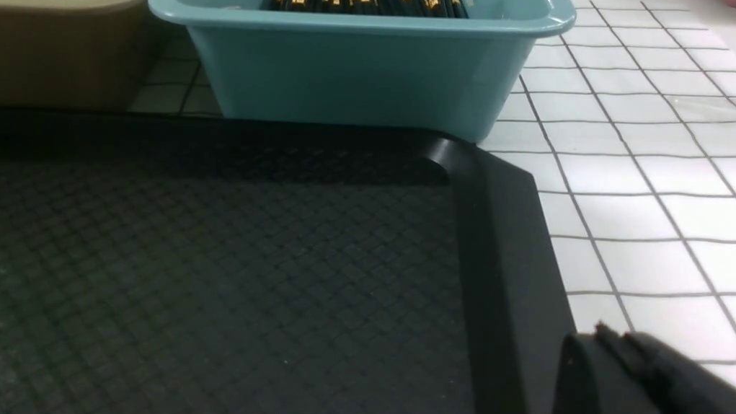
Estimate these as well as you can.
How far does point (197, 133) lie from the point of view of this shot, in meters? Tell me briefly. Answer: 0.398 m.
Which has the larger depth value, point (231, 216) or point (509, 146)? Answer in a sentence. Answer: The more distant is point (509, 146).
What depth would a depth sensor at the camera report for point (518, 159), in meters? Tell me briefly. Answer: Roughly 0.410 m.
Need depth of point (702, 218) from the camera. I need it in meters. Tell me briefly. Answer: Depth: 0.372 m.
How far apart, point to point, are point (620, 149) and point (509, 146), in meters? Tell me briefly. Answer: Somewhere around 0.072 m.
